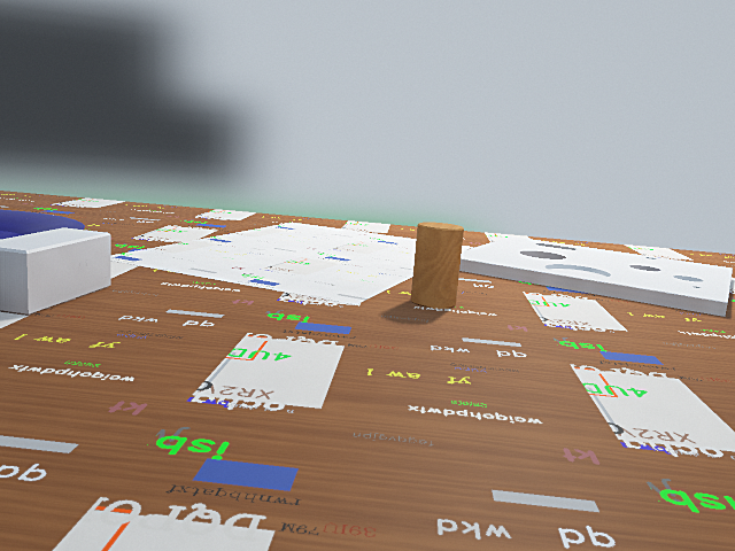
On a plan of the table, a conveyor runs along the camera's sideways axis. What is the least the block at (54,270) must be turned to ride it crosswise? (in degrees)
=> 11
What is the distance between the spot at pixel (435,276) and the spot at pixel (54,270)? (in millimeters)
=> 220
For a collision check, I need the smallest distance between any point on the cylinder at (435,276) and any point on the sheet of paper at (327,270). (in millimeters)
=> 23
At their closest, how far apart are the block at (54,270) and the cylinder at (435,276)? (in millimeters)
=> 189
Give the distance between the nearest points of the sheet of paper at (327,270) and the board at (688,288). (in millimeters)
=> 10
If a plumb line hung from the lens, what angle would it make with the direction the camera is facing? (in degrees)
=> 78
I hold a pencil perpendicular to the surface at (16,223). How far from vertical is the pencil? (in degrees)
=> 18
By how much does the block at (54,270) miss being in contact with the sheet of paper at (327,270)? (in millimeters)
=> 60
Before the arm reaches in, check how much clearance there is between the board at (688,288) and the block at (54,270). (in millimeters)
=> 269
